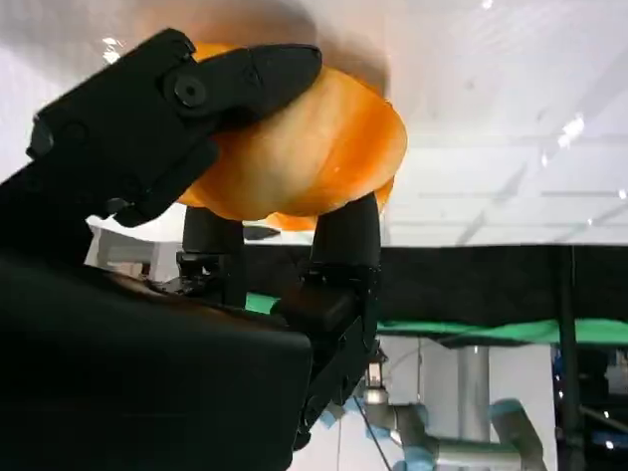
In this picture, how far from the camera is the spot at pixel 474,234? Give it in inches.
Around 15.4 inches.
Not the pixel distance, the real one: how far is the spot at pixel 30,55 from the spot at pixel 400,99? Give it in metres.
Straight line: 0.140 metres.
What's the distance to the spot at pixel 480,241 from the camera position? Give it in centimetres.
Close to 42.1 centimetres.
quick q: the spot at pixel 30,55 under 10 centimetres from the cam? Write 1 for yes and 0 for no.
0
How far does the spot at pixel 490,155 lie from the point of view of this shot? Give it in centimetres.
20.7 centimetres from the camera.
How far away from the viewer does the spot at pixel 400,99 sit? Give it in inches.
6.2 inches or so.
